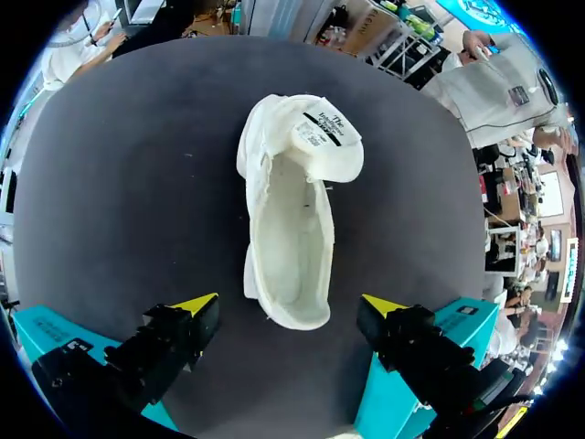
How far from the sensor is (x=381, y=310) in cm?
8.1

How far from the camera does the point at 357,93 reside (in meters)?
0.326

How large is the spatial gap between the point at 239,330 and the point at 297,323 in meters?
0.144

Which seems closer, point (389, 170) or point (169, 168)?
point (169, 168)

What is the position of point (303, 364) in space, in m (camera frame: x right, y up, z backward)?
(0.022, -0.225, -0.251)

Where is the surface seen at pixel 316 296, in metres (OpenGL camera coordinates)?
(0.025, -0.069, -0.175)

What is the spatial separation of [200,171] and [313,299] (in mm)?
216

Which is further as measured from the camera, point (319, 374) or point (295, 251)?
point (319, 374)

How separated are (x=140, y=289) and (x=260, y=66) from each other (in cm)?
43.3

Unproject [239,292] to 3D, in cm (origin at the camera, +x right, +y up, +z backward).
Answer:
(-6.9, -9.1, -24.1)

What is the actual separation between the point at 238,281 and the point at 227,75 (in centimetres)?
34.7

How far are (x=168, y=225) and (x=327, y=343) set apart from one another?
0.295 meters

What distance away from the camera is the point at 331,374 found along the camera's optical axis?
259 mm

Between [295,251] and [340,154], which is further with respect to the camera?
[295,251]

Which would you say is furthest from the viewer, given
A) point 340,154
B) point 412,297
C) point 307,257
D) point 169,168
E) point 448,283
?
point 448,283

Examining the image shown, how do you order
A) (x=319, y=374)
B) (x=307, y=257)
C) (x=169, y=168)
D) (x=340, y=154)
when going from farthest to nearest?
(x=319, y=374) > (x=169, y=168) > (x=307, y=257) > (x=340, y=154)

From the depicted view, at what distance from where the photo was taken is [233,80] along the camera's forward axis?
261 mm

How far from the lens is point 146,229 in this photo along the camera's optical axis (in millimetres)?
215

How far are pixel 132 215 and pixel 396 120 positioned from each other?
536 millimetres

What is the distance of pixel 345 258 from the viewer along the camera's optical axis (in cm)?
28.1

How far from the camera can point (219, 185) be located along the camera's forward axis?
0.806ft

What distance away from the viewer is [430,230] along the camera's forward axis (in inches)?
13.32

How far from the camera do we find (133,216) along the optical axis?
8.28 inches
